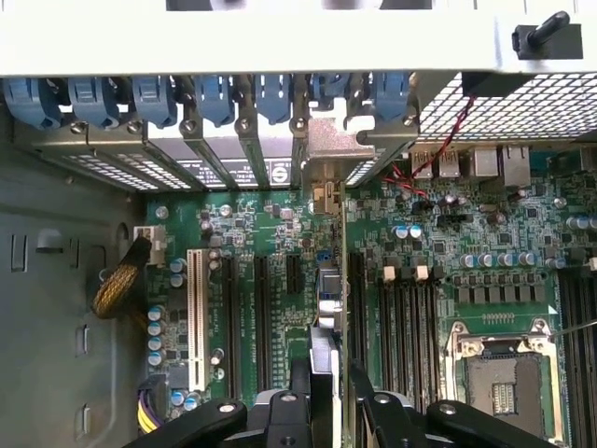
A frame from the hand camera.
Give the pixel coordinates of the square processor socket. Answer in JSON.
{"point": [499, 373]}
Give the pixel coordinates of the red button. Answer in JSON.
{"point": null}
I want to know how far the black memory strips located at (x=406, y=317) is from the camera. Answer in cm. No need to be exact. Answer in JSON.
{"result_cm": 24}
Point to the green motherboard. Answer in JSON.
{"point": [280, 233]}
